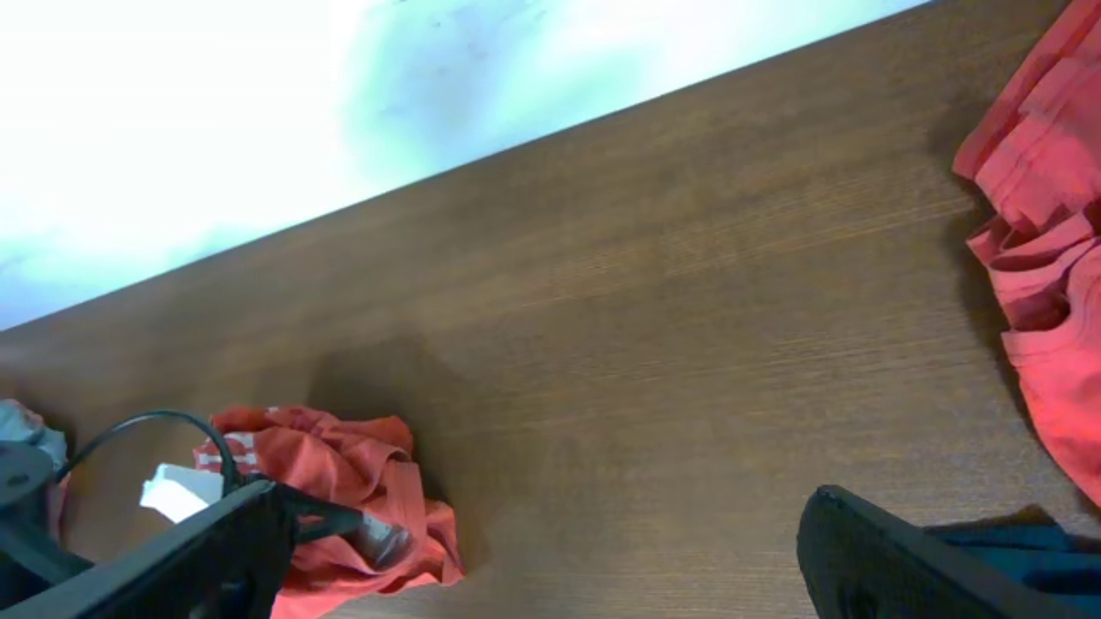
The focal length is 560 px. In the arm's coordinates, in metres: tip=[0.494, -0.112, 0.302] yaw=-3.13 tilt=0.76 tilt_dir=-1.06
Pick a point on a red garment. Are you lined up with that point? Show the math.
Red garment: pixel (1041, 258)
Where the gripper would land if it went straight down: (742, 456)
Offset right in the image ≈ 0.162 m
Offset up in the image ≈ 0.107 m
Image right, in the arm's axes = (cos(yaw), sin(yaw)) = (cos(-3.13), sin(-3.13)) = (-1.000, -0.012)
Image up, in the arm's axes = (-sin(yaw), cos(yaw)) = (0.012, -1.000)
Move = offset right * image right + offset up * image up = 0.162 * (-1.000, -0.012) + 0.107 * (0.012, -1.000) = (-0.161, -0.109) m
Goal = tip + move = (0.494, -0.112) + (-0.161, -0.109) = (0.333, -0.221) m
Distance to move = sqrt((-0.161)^2 + (-0.109)^2) = 0.194 m
Lined up (within 0.02 m)? 0.194 >= 0.02, so no
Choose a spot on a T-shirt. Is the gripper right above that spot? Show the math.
T-shirt: pixel (336, 482)
Where the gripper would land if it went straight down: (742, 456)
Offset right in the image ≈ -0.280 m
Offset up in the image ≈ -0.023 m
Image right, in the arm's axes = (cos(yaw), sin(yaw)) = (cos(-3.13), sin(-3.13)) = (-1.000, -0.012)
Image up, in the arm's axes = (-sin(yaw), cos(yaw)) = (0.012, -1.000)
Move = offset right * image right + offset up * image up = -0.280 * (-1.000, -0.012) + (-0.023) * (0.012, -1.000) = (0.280, 0.026) m
Goal = tip + move = (0.494, -0.112) + (0.280, 0.026) = (0.774, -0.086) m
Distance to move = sqrt(0.280^2 + 0.026^2) = 0.281 m
Lined up (within 0.02 m)? 0.281 >= 0.02, so no
